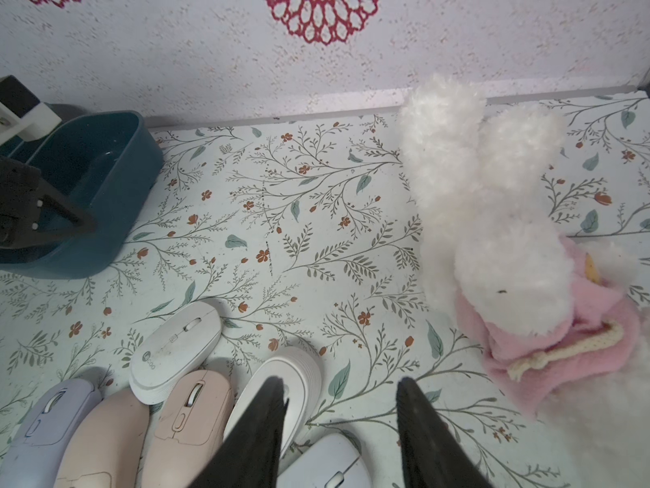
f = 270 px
<question>between the surface at 367,277 and the plush rabbit near 510,262 which is further from camera</question>
<answer>the surface at 367,277</answer>
<question>What's the distance between the plush rabbit near 510,262 and the surface at 367,277?</question>
<answer>7.4 inches</answer>
<question>Estimate the distance between the camera and the surface at 490,63.</question>
<answer>15.4 inches</answer>
<question>Hey, which is nearer the camera, the surface at 24,280 or the surface at 358,397?</question>
<answer>the surface at 358,397</answer>
<question>Are the camera and the surface at 98,57 more than 10 inches apart?</question>
<answer>yes</answer>
<question>Give the depth of the surface at 448,409 relative to the camera.</question>
<answer>9.1 inches</answer>
<question>Looking at this photo, what's the depth of the surface at 469,151?</question>
<answer>8.3 inches</answer>
<question>Estimate the true distance between the surface at 24,280 and the surface at 98,57.</question>
<answer>13.5 inches</answer>
